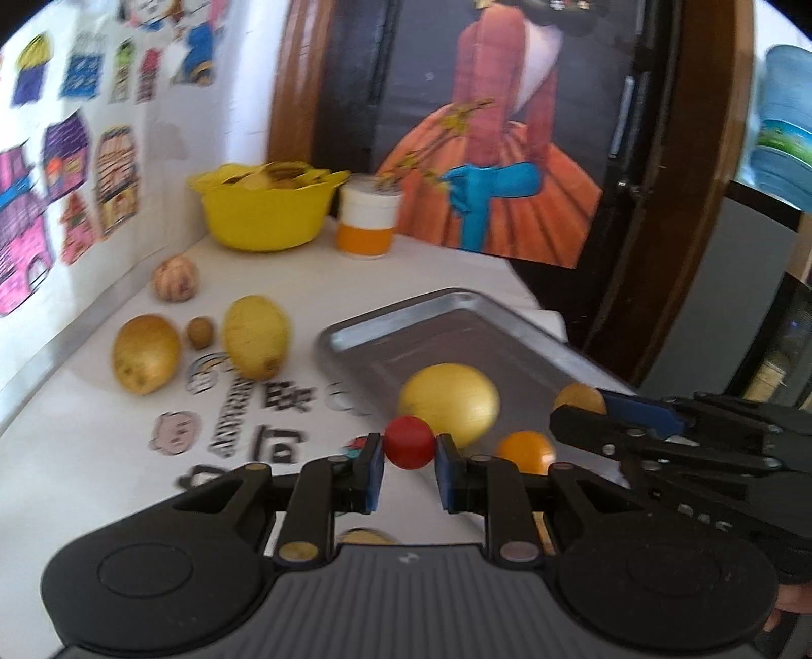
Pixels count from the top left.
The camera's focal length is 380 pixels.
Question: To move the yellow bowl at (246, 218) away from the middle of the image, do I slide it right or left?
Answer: left

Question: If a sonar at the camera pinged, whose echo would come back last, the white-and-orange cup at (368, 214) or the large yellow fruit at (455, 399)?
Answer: the white-and-orange cup

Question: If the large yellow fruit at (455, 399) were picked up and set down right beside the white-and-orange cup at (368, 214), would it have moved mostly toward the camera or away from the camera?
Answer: away from the camera

